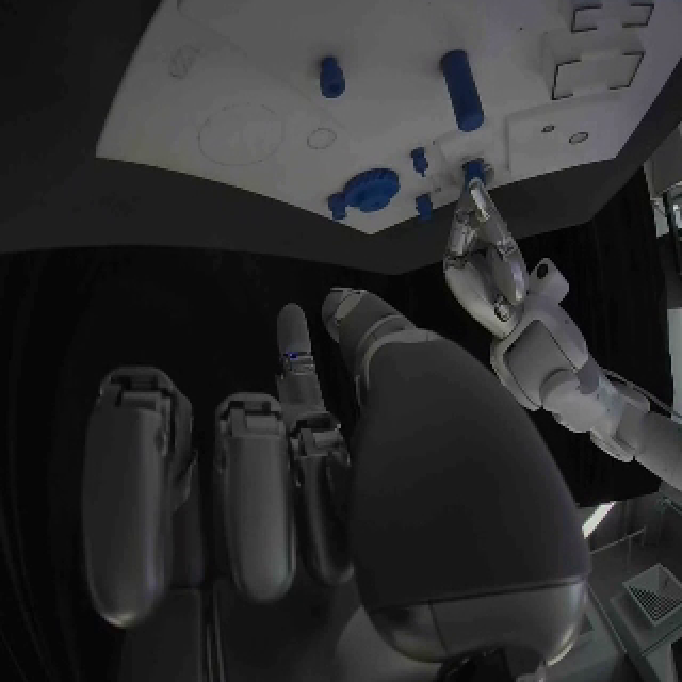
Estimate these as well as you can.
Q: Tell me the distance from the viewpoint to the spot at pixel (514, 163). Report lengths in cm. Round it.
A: Approx. 27 centimeters
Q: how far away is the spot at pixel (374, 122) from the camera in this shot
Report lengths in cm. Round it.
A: Approx. 18 centimeters
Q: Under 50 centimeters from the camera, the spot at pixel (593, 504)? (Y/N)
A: N
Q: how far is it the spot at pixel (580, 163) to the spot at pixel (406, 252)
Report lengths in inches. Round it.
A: Approx. 16 inches
